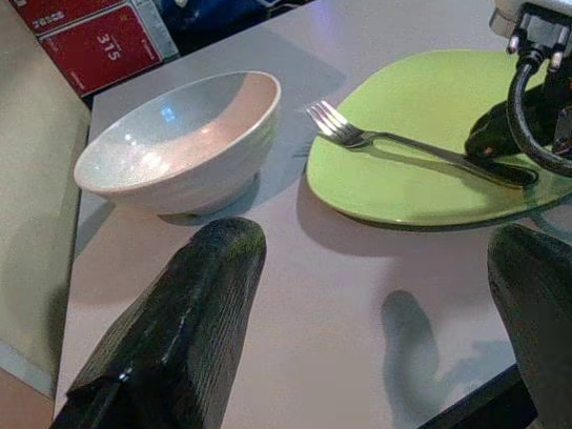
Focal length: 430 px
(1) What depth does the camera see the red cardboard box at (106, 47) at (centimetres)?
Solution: Approximately 69.4 centimetres.
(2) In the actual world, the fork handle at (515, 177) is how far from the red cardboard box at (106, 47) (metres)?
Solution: Approximately 0.698 metres.
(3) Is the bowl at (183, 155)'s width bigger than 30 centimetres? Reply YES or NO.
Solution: NO.
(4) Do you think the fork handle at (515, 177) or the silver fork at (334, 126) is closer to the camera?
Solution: The fork handle.
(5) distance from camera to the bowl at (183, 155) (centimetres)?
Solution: Approximately 36.4 centimetres.
